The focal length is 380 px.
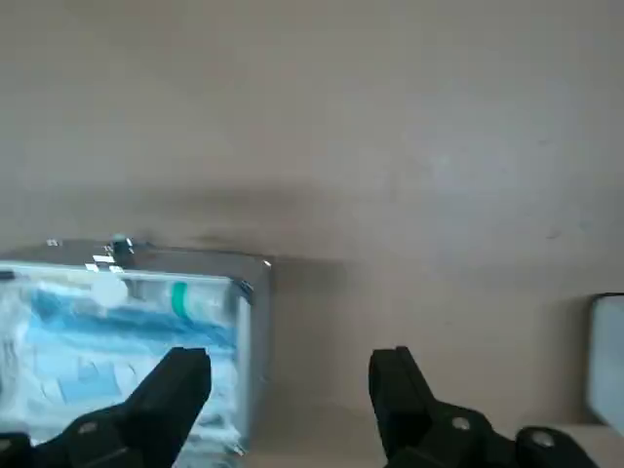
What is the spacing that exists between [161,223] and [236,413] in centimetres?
22.0

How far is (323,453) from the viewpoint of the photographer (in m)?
0.45

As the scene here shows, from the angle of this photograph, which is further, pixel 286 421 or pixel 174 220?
pixel 286 421

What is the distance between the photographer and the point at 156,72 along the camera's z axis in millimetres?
402

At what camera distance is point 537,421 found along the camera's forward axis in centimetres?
44.0

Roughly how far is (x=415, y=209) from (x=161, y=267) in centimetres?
26.5

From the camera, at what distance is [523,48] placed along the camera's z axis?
387mm

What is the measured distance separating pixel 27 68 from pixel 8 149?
0.299ft

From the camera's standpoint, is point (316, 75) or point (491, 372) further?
point (491, 372)

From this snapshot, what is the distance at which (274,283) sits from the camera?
0.43 metres

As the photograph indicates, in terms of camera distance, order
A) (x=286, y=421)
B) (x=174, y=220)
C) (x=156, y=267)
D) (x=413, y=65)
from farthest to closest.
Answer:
(x=286, y=421), (x=174, y=220), (x=413, y=65), (x=156, y=267)

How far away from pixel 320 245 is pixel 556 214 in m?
0.26

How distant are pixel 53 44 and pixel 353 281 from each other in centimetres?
41.4

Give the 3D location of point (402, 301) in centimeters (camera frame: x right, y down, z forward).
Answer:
(9.8, 7.2, 42.6)

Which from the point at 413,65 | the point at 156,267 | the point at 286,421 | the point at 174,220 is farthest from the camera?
the point at 286,421

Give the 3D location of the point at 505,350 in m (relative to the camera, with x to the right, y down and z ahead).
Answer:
(0.219, 0.129, 0.430)

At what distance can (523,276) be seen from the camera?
1.371 feet

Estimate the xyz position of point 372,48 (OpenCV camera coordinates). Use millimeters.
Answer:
(61, -198, 392)

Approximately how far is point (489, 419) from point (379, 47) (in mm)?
441

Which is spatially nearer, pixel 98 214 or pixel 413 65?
pixel 413 65

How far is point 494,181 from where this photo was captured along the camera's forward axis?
406 mm

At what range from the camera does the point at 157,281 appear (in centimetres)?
32.8

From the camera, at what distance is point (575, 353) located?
16.83 inches
